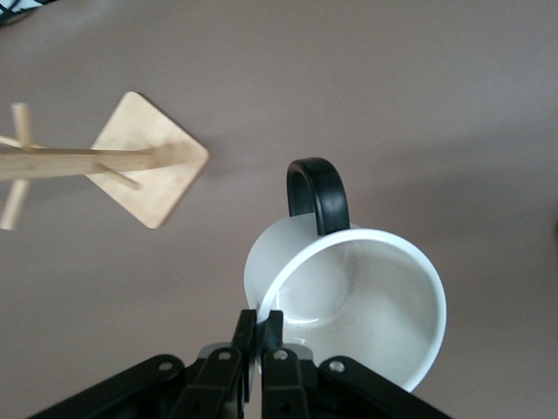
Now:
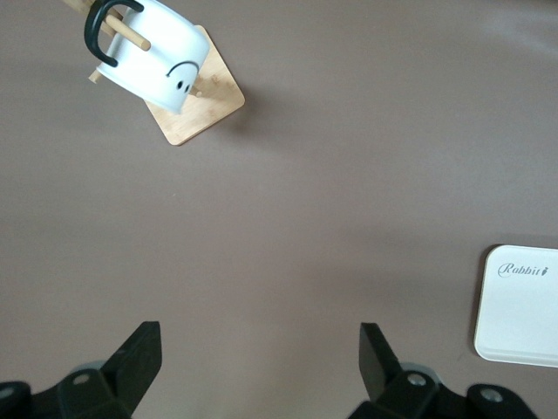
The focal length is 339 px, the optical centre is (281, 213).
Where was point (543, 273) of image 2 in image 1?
out of view
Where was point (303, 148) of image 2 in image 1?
hidden
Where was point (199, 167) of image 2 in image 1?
[189, 241]
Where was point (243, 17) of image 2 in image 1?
[171, 62]
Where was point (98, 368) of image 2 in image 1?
on the gripper
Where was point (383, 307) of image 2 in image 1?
[452, 325]
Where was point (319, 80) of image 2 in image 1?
[280, 96]
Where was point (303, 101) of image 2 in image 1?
[272, 127]
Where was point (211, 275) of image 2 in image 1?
hidden
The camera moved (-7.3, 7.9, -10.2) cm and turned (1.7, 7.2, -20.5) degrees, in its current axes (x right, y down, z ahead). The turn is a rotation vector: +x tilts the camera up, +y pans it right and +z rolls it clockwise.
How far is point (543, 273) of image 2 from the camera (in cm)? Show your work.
Match in image 1: out of view, so can't triangulate
Depth ≈ 61.5 cm
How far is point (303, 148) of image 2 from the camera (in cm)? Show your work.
Match in image 1: hidden, so can't triangulate
Depth ≈ 61.7 cm
